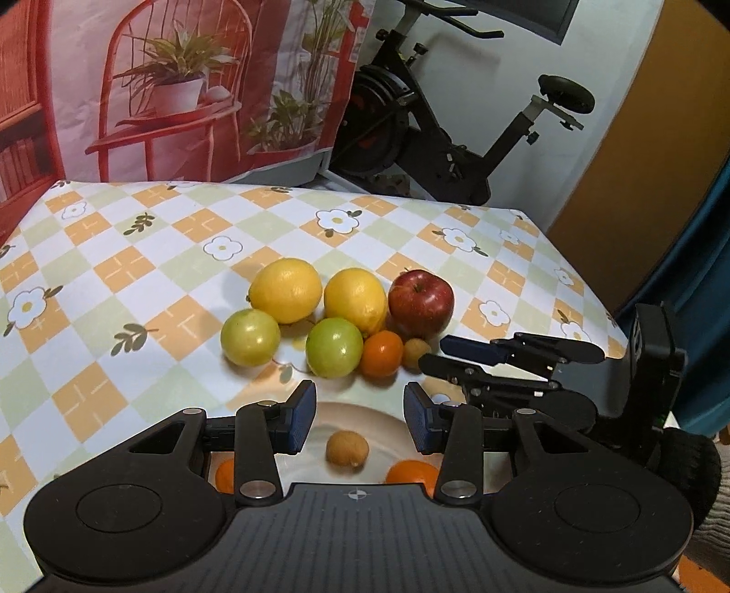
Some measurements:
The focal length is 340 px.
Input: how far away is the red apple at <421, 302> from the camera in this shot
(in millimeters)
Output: 291
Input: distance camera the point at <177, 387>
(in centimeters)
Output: 23.6
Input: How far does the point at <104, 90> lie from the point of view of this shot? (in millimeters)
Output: 446
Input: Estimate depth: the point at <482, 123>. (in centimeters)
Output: 122.7
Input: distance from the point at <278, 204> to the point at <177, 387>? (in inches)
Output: 11.2
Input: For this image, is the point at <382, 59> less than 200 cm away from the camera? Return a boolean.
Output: True
